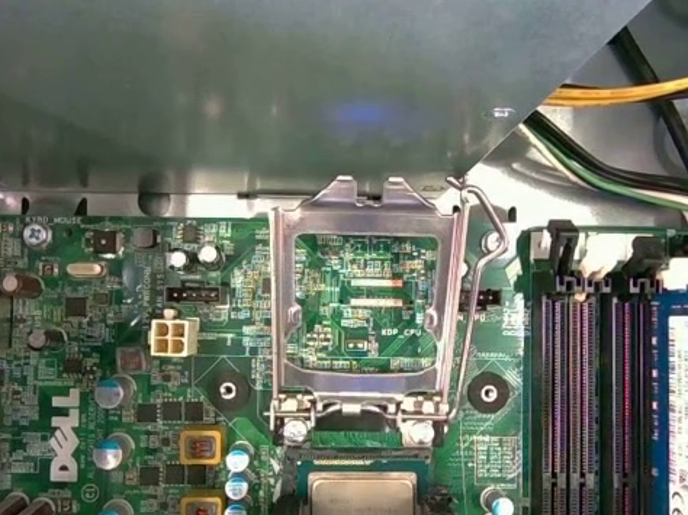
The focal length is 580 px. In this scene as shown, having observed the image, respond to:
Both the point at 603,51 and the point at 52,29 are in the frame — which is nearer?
the point at 52,29

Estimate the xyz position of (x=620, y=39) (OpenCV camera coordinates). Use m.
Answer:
(0.088, -0.069, 0.189)

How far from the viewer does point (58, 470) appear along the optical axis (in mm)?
158

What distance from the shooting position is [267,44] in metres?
0.079

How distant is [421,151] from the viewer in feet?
0.425

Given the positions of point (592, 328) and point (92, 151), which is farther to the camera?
point (592, 328)

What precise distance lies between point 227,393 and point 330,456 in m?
0.034

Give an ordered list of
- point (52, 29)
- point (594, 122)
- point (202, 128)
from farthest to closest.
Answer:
point (594, 122)
point (202, 128)
point (52, 29)

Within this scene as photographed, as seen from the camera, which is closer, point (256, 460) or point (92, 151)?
point (92, 151)

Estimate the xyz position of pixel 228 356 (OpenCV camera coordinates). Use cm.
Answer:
(-3.3, 2.9, 16.4)

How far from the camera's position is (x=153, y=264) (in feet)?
0.542

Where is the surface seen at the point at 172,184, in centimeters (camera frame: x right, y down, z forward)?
(-4.9, -2.0, 16.3)

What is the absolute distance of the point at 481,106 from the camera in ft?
0.333

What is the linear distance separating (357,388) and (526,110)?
88 mm

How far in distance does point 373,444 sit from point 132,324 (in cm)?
7.7

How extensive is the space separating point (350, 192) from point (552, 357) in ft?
0.255

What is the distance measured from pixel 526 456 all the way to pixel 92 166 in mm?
143

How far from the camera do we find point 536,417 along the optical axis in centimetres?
16.5

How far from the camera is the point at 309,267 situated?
16.8 cm

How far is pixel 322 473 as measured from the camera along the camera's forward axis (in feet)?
0.508

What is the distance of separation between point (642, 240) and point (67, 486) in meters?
0.174

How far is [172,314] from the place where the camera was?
6.33 inches

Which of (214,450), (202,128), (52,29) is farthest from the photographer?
(214,450)
